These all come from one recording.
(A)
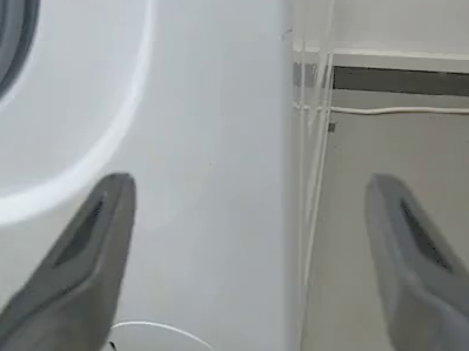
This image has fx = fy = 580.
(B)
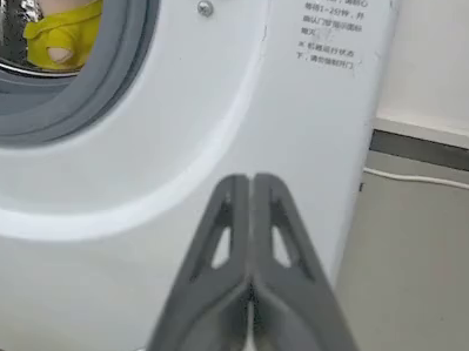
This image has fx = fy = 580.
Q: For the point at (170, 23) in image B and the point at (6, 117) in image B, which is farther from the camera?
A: point at (6, 117) in image B
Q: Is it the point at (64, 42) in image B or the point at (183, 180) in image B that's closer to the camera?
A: point at (183, 180) in image B
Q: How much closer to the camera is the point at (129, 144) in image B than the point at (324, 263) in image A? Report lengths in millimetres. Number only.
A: 294
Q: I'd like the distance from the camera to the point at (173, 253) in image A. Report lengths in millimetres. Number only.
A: 406
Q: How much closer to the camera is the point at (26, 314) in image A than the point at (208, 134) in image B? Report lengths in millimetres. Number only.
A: 288
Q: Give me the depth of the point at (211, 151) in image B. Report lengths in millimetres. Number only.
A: 365
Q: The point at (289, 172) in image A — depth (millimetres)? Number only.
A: 334
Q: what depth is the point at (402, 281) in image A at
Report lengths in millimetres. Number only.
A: 87
